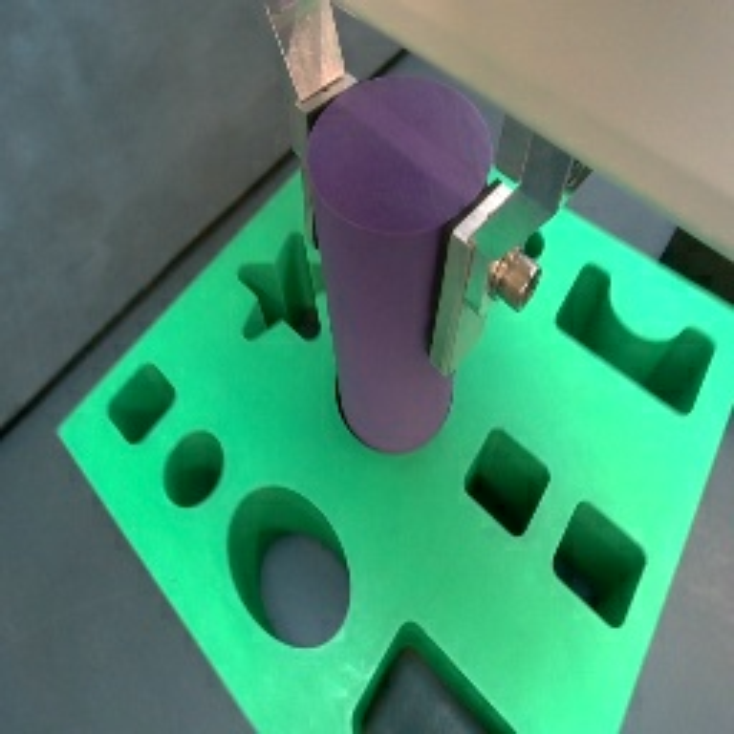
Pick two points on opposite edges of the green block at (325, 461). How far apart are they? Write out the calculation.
True size ≈ 26.7 cm
Opposite edges: (61, 432), (696, 504)
Size in the image = √((696 - 61)² + (504 - 432)²) = 639 px
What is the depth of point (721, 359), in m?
0.19
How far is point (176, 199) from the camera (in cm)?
30.0
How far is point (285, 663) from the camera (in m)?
0.16
